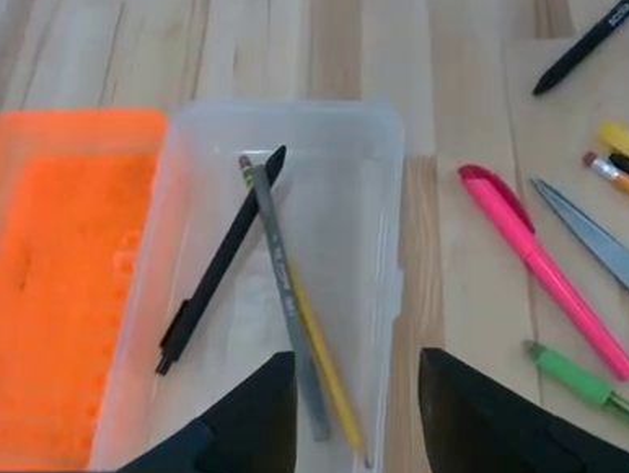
**Question:** side-to-side offset of the black pen seen at (610, 26) from fingertips
(Unit: inches) Return JSON. Count right as positive.
**Answer:** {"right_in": 6.6}

**Question:** Still short of the grey pencil seen at (258, 186) after the jaws advance 11 inches straight ahead? Return JSON.
**Answer:** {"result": false}

**Question:** Going by the picture from the wrist, should the gripper shift up or shift down to point at the black pen seen at (610, 26)? Return JSON.
**Answer:** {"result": "up"}

**Question:** Please say if the grey pencil seen at (258, 186) is on the left or right of the tool. Return JSON.
**Answer:** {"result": "left"}

**Question:** How far away does the black pen seen at (610, 26) sit from the point where this was shot, in inches? Return JSON.
**Answer:** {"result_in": 12.4}

**Question:** In the tool frame, what's the up-or-down component of the offset to the grey pencil seen at (258, 186) from the tool axis, in inches? Return JSON. Count up as positive.
**Answer:** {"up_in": 0.2}

